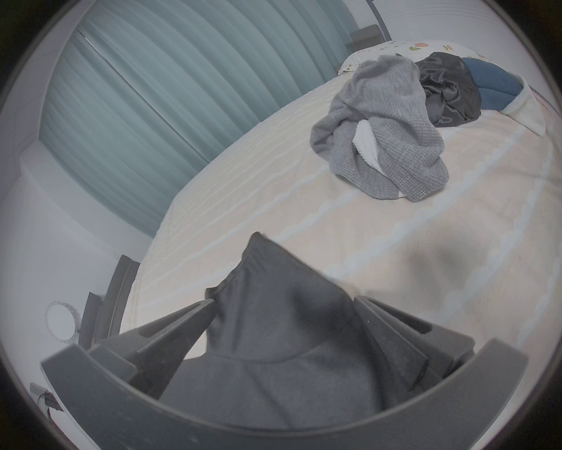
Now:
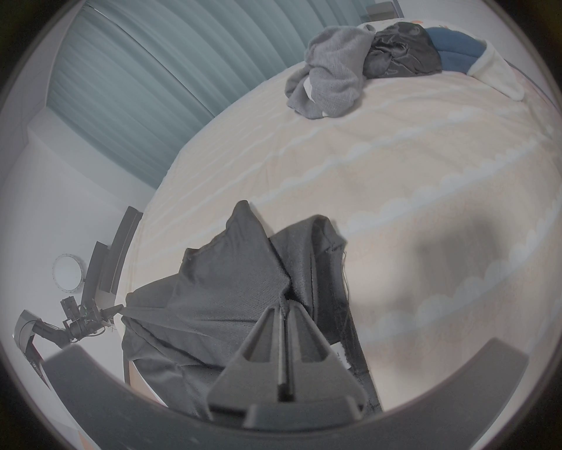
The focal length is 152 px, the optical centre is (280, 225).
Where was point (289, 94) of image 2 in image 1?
[318, 147]
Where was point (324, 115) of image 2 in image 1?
[400, 196]
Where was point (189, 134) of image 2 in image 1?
[183, 181]
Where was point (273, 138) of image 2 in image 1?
[322, 229]
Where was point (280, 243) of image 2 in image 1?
moved
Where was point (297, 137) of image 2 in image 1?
[372, 238]
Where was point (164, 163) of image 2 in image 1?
[158, 211]
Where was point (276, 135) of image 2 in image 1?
[325, 223]
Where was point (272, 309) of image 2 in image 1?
moved
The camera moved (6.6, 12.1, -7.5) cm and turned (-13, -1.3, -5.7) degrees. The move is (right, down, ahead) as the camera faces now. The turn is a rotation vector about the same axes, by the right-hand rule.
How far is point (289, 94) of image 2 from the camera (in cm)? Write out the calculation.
In image 1: (318, 147)
Lens distortion: too large to triangulate
Depth by eye ≈ 28.1 cm
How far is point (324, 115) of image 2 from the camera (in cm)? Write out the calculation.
In image 1: (400, 196)
Lens distortion: too large to triangulate
Depth by eye ≈ 19.5 cm
